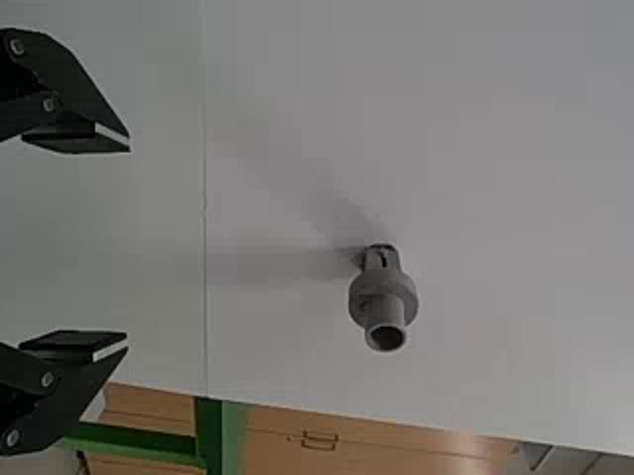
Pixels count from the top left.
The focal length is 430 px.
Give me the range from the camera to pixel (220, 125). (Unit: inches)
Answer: It's 16.1 in away.
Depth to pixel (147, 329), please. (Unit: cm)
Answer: Estimated at 56.6 cm.
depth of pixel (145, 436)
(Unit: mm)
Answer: Roughly 901 mm.
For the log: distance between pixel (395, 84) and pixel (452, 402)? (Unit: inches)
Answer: Straight line: 18.0 in.
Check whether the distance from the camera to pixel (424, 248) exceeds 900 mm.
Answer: no
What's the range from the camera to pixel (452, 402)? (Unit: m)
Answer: Roughly 0.613 m.
